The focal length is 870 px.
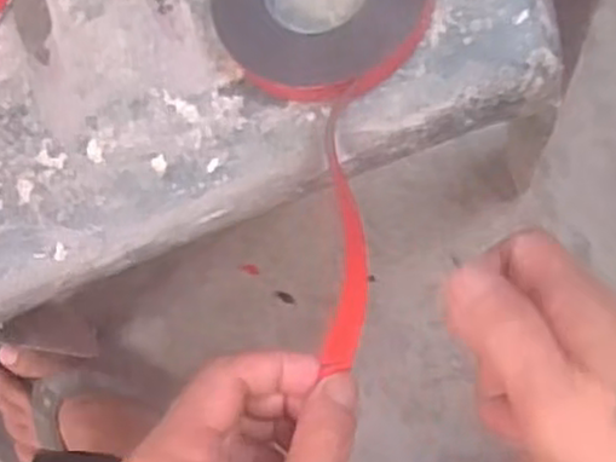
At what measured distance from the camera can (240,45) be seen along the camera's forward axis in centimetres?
33.6

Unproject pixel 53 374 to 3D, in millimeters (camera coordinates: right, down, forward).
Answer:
(-208, 118, 685)

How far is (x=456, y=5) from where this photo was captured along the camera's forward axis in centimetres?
33.5

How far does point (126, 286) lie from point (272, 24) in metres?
0.447

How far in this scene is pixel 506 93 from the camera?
13.29 inches

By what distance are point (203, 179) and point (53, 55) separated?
8.4cm

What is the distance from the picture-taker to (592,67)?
71.8cm

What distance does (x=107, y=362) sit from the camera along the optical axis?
2.337 ft

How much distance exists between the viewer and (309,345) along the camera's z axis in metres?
0.722

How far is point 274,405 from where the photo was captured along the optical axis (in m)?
0.338

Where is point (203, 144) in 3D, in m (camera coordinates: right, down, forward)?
(-0.041, -0.032, 0.341)

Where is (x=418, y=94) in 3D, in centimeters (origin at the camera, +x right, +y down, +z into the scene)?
(4.0, -4.9, 33.5)

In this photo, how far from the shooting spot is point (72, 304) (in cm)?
72.1

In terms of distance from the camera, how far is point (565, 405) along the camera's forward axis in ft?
0.869
